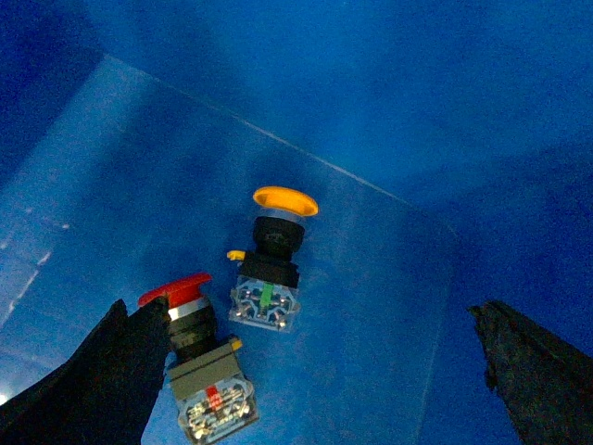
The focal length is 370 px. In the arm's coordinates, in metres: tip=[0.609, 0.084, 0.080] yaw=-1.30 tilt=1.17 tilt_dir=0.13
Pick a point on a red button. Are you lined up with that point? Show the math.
Red button: pixel (191, 319)
Where the gripper would land if lowered straight down: (242, 389)
Gap right in the image ≈ -0.030 m
Gap up in the image ≈ 0.029 m
Image right, in the arm's axes = (cos(yaw), sin(yaw)) = (cos(-1.30), sin(-1.30)) = (0.267, -0.964)
Image up, in the arm's axes = (-sin(yaw), cos(yaw)) = (0.964, 0.267)
Move = gap right * image right + gap up * image up = -0.030 * (0.267, -0.964) + 0.029 * (0.964, 0.267) = (0.020, 0.037) m
New position = tip + move = (0.609, 0.084) + (0.020, 0.037) = (0.629, 0.121) m
Length of the move = sqrt(0.020^2 + 0.037^2) = 0.042 m
Lined up (within 0.02 m)? 0.042 >= 0.02, so no
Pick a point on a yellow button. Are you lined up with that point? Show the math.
Yellow button: pixel (277, 233)
Where the gripper would land if lowered straight down: (242, 389)
Gap right in the image ≈ 0.007 m
Gap up in the image ≈ 0.079 m
Image right, in the arm's axes = (cos(yaw), sin(yaw)) = (cos(-1.30), sin(-1.30)) = (0.267, -0.964)
Image up, in the arm's axes = (-sin(yaw), cos(yaw)) = (0.964, 0.267)
Move = gap right * image right + gap up * image up = 0.007 * (0.267, -0.964) + 0.079 * (0.964, 0.267) = (0.078, 0.014) m
New position = tip + move = (0.609, 0.084) + (0.078, 0.014) = (0.687, 0.098) m
Length of the move = sqrt(0.078^2 + 0.014^2) = 0.079 m
Lined up (within 0.02 m)? 0.079 >= 0.02, so no
